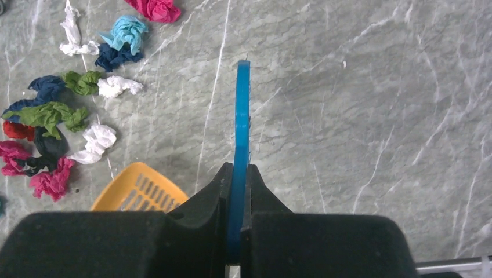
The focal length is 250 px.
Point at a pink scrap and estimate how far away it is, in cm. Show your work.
Position in the image: (48, 182)
Opposite edges: (38, 173), (67, 182)
Span in pixels = √((67 − 38)² + (182 − 173)²) = 30 px
Actual span ≈ 4.4 cm
Distance from the camera = focal length × actual span ÷ span in pixels = 250 × 4.4 ÷ 30 = 36.7 cm
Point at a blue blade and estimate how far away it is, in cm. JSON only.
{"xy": [238, 189], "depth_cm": 10.2}
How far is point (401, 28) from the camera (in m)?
0.301
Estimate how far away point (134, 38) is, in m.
0.302
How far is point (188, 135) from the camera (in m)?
0.341
